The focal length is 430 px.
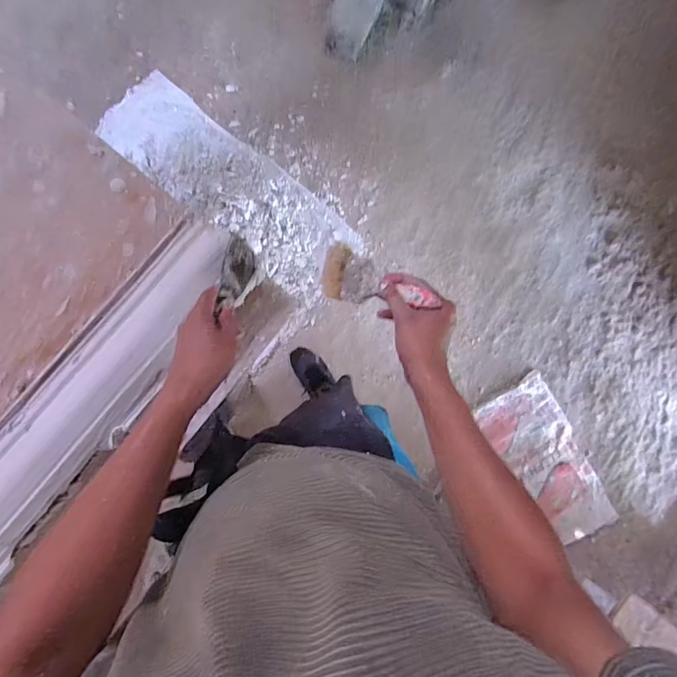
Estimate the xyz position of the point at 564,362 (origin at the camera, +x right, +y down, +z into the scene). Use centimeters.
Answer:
(88.2, 9.5, 166.7)

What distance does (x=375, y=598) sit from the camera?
26.4cm

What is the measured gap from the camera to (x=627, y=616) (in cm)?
76.0

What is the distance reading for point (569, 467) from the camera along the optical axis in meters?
1.647

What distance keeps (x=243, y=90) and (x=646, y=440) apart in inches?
80.45

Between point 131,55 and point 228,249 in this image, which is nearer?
point 228,249

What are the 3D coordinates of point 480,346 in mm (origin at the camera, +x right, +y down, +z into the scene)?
(540, 31, 1620)

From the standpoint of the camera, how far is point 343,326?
1447 mm

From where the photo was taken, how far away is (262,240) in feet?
4.639

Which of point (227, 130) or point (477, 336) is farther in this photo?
point (477, 336)

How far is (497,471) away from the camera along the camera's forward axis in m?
0.434

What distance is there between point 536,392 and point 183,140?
1552 millimetres

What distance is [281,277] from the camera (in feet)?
4.750

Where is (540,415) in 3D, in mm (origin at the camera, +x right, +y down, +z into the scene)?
(779, 297, 1646)

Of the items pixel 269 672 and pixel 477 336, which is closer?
pixel 269 672

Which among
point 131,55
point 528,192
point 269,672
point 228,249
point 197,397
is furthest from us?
point 528,192

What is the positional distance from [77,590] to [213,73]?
1.609 m

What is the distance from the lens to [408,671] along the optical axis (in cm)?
21.6

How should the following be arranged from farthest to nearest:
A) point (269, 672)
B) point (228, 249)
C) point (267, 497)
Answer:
point (228, 249)
point (267, 497)
point (269, 672)

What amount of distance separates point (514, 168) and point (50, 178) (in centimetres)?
154.6

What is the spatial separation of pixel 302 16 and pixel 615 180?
1.350m

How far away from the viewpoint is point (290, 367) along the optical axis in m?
1.435

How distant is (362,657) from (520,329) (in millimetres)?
1583
